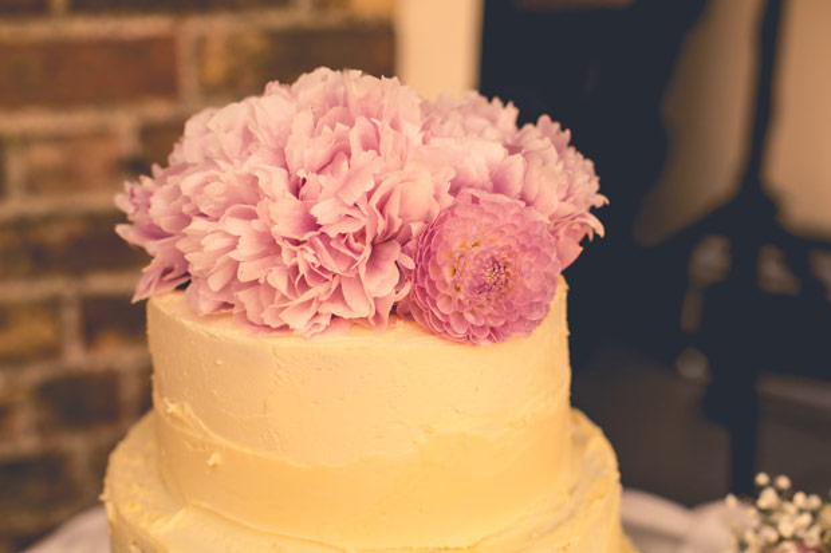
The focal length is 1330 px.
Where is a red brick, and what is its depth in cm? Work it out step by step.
Position in the image: (290, 56)
Endpoints: (199, 67), (393, 43)
Apparent size = sqrt((393 - 199)^2 + (67 - 43)^2) = 195 px
Physical size ≈ 20.0 cm
Distance = focal length * physical size / apparent size = 1330 * 20.0 / 195 = 136.4 cm
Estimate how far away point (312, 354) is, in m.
0.80
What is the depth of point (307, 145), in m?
0.80
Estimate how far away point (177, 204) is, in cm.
84.9
